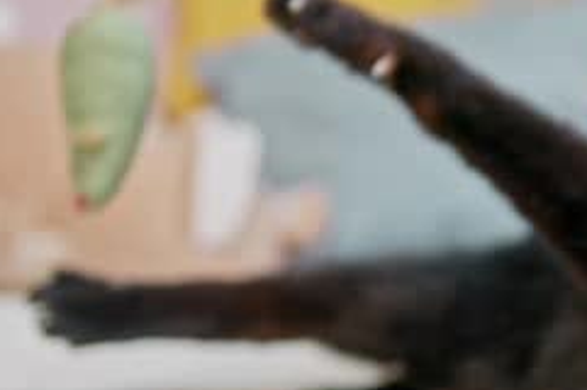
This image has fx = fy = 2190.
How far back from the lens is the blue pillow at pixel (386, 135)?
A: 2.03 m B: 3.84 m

A

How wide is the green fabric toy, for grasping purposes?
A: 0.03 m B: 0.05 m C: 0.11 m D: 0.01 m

B

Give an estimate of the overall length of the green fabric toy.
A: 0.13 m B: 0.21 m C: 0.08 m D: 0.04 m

A

